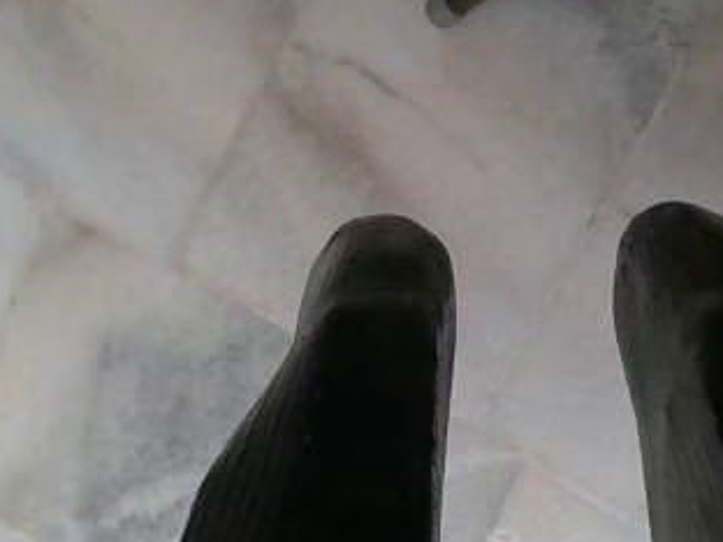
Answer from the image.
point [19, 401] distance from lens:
78.0 cm
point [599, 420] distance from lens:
64.3 cm
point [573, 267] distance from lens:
64.8 cm
